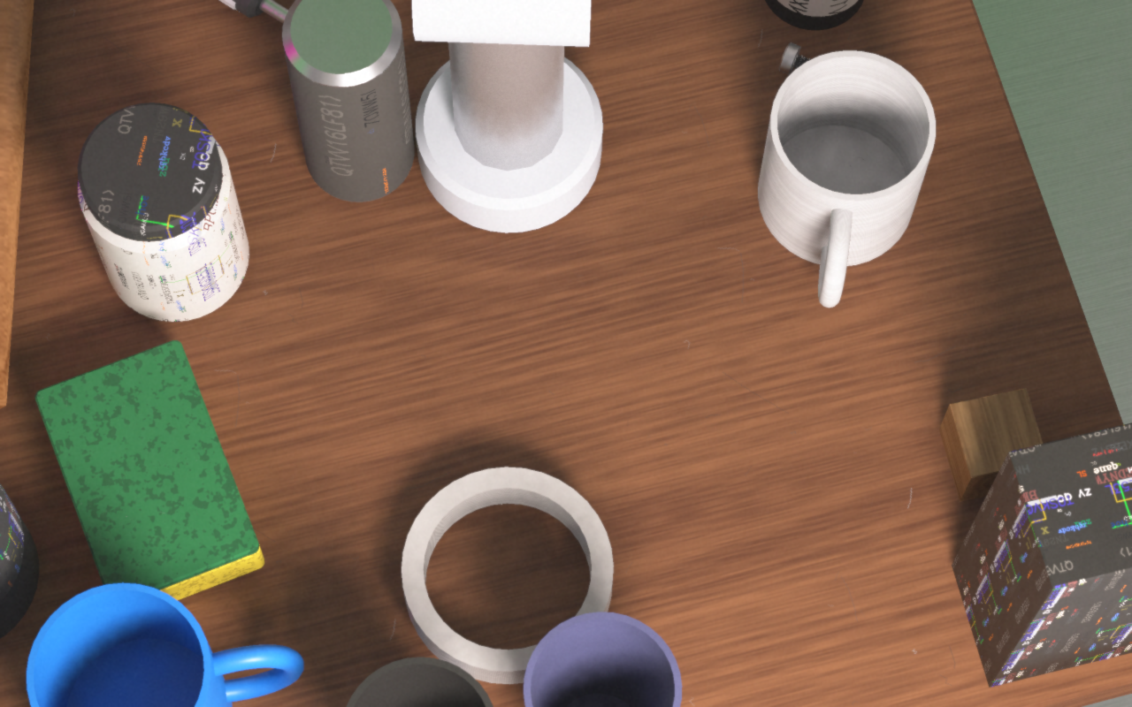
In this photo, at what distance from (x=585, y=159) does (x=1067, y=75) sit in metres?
0.871

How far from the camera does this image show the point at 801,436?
127.9 centimetres

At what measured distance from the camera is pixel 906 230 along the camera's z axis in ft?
4.320

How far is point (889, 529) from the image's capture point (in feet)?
4.145

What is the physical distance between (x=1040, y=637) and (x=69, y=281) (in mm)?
487

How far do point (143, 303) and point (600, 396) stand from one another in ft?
0.717

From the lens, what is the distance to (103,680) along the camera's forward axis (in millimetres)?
1231

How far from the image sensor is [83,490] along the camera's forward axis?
123.4 cm

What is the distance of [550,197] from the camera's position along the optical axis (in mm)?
1286

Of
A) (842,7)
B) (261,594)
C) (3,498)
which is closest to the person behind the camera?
(3,498)

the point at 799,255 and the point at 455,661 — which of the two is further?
the point at 799,255

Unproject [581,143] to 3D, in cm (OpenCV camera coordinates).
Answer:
(0.7, -10.0, 129.3)

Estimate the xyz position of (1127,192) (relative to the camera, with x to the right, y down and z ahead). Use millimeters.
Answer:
(419, -120, 2035)

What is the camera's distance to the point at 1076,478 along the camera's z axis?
1.098 meters

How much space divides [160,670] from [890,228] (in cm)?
39.5

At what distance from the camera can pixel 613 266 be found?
1309 millimetres

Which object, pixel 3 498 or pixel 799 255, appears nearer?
pixel 3 498
